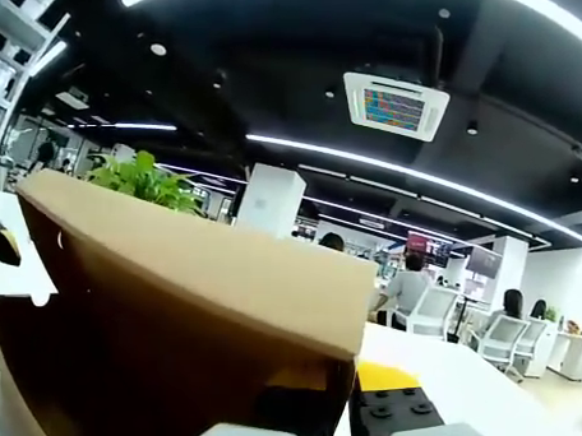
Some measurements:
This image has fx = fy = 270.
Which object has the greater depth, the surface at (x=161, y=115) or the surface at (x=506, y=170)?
the surface at (x=161, y=115)
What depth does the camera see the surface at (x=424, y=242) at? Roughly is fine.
3.1 m
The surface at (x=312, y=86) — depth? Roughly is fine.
2.7 m
